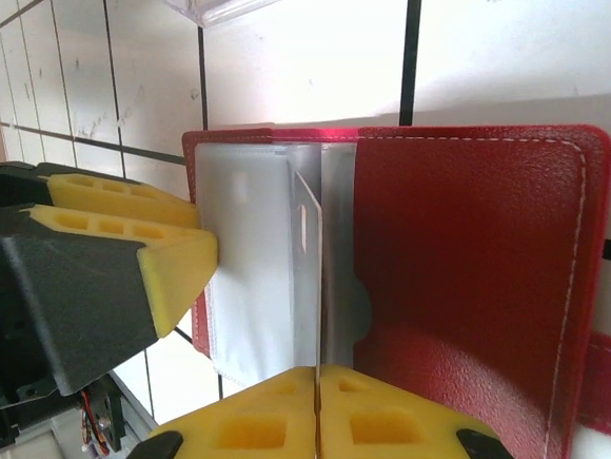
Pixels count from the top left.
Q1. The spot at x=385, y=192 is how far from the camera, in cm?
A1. 11.1 centimetres.

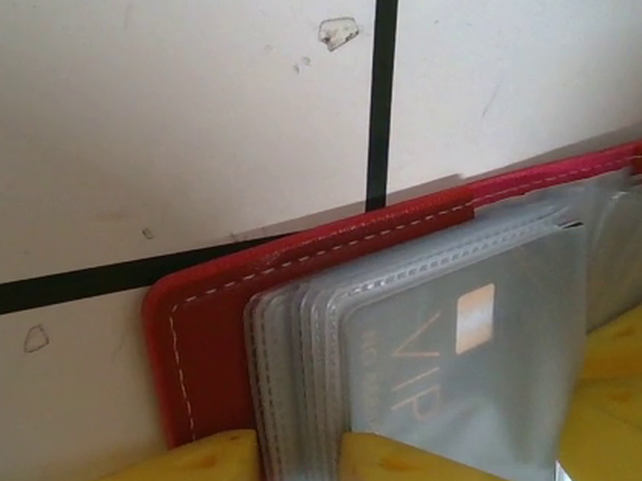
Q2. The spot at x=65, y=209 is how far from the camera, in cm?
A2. 7.0 centimetres.

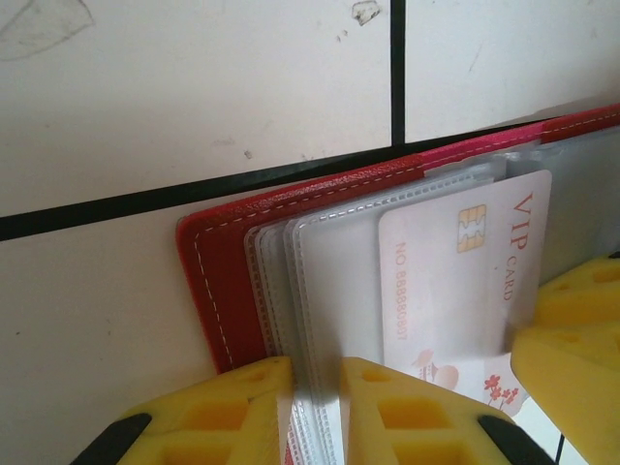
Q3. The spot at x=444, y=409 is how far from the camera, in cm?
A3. 6.5 centimetres.

